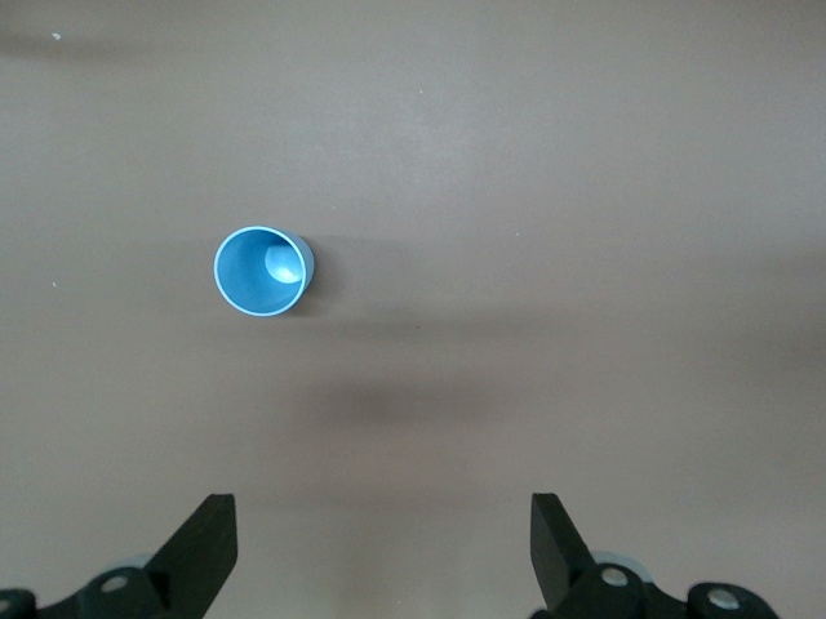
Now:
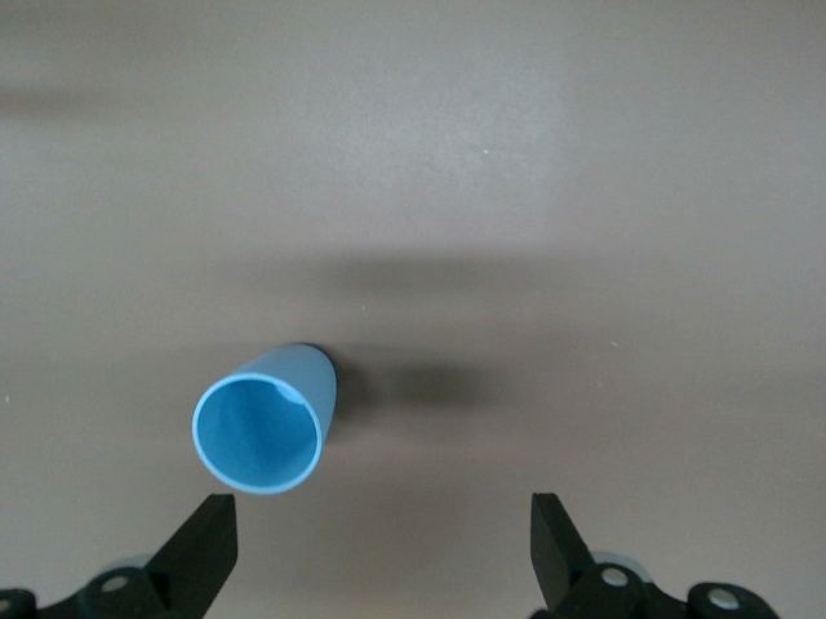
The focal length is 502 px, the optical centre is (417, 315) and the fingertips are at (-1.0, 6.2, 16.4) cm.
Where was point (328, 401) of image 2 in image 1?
[309, 266]
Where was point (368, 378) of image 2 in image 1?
[339, 263]
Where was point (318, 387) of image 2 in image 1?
[301, 249]
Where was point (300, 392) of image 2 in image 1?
[295, 244]
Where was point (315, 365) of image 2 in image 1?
[298, 241]
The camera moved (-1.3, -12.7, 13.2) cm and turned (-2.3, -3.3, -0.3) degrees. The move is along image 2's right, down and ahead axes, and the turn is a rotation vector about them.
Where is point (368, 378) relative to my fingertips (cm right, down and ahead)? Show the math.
Same point in image 1: (339, 263)
Lens distortion: small
Without the rotation = (339, 263) rotated by (2.3, 3.3, 0.3) degrees = (368, 243)
Parallax in y = 243 − 378 = -135 px
Pixels from centre = 243 − 315 = -72 px
Depth = (focal length × move down − pixels from centre × move ahead) / parallax = (502 × (-12.7) − (-72) × 13.2) / (-135) = (-6375.4 − (-950.4)) / (-135) = -5425 / (-135) = 40.2 cm
Right of the camera = (x − centre x) × depth / focal length = (368 − 417) × 40.2 / 502 = -3.9 cm
Down from the camera = (y − centre y) × depth / focal length = (378 − 315) × 40.2 / 502 = 5.0 cm
Offset = (right, down, depth) − fingertips = (-3.9, 5.0, 40.2) − (-1.0, 6.2, 16.4) = (-2.9, -1.2, 23.8) cm
Between the fingers? no
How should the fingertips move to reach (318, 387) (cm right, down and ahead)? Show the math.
Same point in image 1: (301, 249)
Lens distortion: small
Without the rotation = (301, 249) rotated by (2.3, 3.3, 0.3) degrees = (331, 229)
Parallax in y = 229 − 387 = -158 px
Pixels from centre = 229 − 315 = -86 px
Depth = (focal length × move down − pixels from centre × move ahead) / parallax = (502 × (-12.7) − (-86) × 13.2) / (-158) = (-6375.4 − (-1135.2)) / (-158) = -5240.2 / (-158) = 33.2 cm
Right of the camera = (x − centre x) × depth / focal length = (318 − 417) × 33.2 / 502 = -6.5 cm
Down from the camera = (y − centre y) × depth / focal length = (387 − 315) × 33.2 / 502 = 4.8 cm
Offset = (right, down, depth) − fingertips = (-6.5, 4.8, 33.2) − (-1.0, 6.2, 16.4) = (-5.5, -1.4, 16.8) cm
Between the fingers? no
